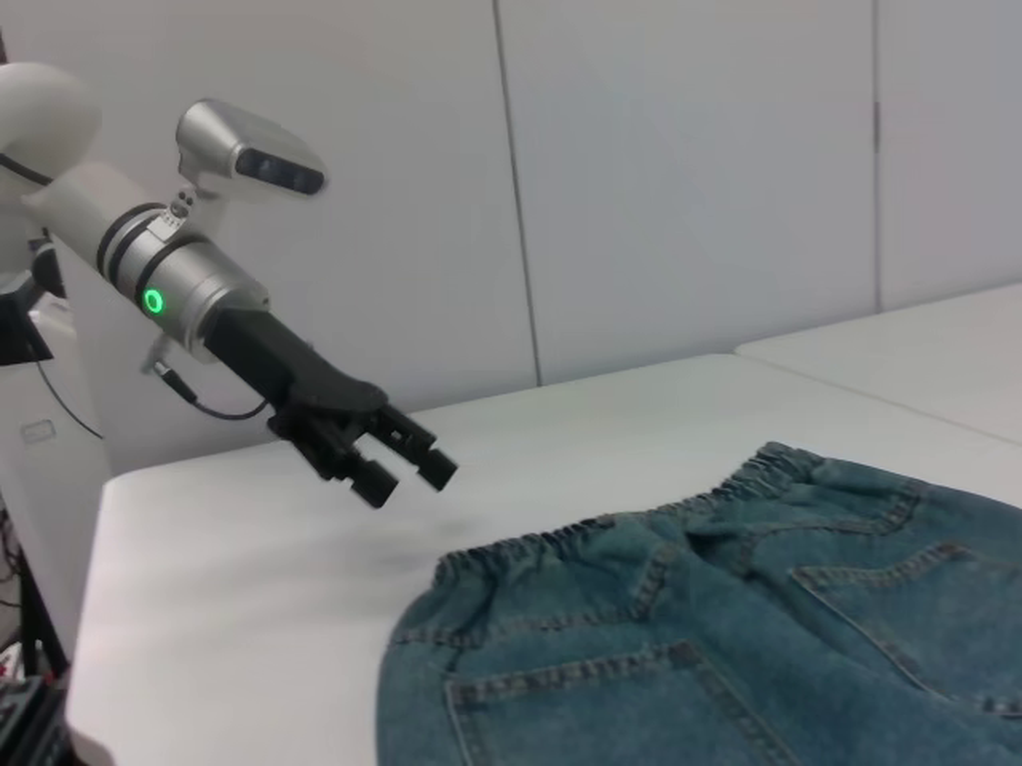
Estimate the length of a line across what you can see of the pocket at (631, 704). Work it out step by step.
True size ≈ 12.9 cm
Edge pixels: (449, 704), (744, 704)
Size in the image = 744 - 449 = 295 px
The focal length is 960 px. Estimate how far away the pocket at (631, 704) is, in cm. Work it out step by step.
Depth = focal length · true size / size in the image = 960 · 12.9 / 295 = 42.0 cm
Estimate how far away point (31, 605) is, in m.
1.662
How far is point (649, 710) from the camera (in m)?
0.420
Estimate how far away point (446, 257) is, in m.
0.891
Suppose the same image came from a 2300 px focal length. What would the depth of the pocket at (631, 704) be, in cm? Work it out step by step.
Depth = focal length · true size / size in the image = 2300 · 12.9 / 295 = 100.6 cm
